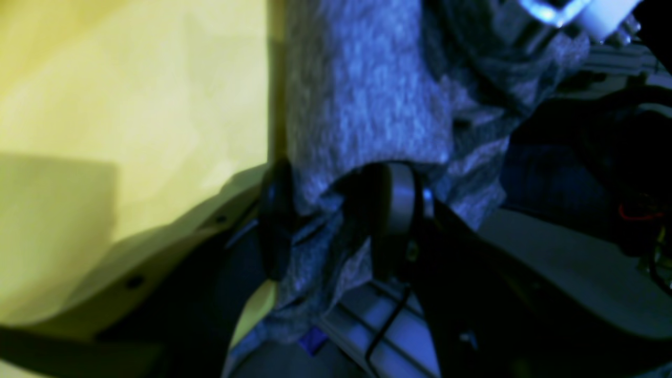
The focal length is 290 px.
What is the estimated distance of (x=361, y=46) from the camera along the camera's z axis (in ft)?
0.29
